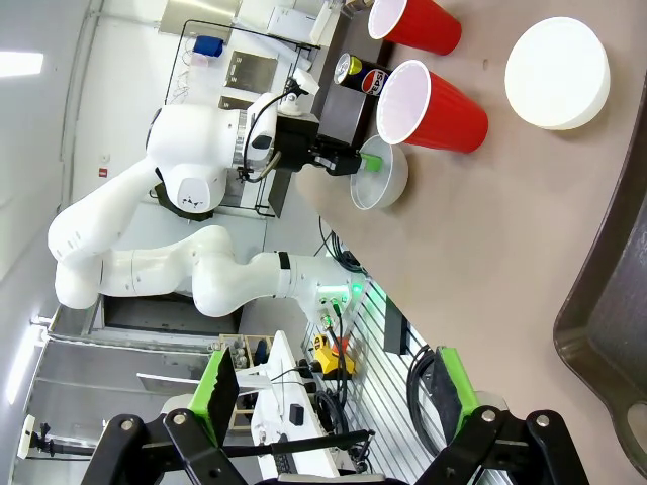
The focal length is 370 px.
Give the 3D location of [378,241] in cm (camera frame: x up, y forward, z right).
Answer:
(1.3, 58.5, 8.7)

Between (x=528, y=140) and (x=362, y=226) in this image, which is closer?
(x=528, y=140)

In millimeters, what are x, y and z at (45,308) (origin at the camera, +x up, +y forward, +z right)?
(-646, 3192, -3071)

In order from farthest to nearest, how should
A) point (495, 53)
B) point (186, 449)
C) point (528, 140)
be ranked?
point (495, 53) > point (528, 140) > point (186, 449)

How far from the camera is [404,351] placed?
0.721 meters

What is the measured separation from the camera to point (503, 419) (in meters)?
0.090

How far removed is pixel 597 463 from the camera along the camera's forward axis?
212mm

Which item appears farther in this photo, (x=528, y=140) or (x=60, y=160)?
(x=60, y=160)

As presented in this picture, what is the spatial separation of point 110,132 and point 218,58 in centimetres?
141.0

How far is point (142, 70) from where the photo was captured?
317.1 centimetres

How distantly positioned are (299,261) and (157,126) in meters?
0.520

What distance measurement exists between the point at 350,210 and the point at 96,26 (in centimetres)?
395.4

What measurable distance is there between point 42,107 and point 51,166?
658 millimetres

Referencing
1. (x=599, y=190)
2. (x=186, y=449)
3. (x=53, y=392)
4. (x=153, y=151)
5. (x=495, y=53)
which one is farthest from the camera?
(x=53, y=392)

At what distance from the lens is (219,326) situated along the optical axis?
450.0cm

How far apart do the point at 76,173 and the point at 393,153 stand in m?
4.162

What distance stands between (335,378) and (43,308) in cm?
385.9

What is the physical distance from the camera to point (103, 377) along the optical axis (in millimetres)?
3112

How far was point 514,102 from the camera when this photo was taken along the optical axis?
29.4 cm

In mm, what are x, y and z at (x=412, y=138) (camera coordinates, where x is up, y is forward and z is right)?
(116, 365, 93)

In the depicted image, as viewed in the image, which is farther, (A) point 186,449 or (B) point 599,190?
(B) point 599,190

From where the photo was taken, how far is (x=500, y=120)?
0.370 m

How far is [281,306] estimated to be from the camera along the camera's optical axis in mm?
3355
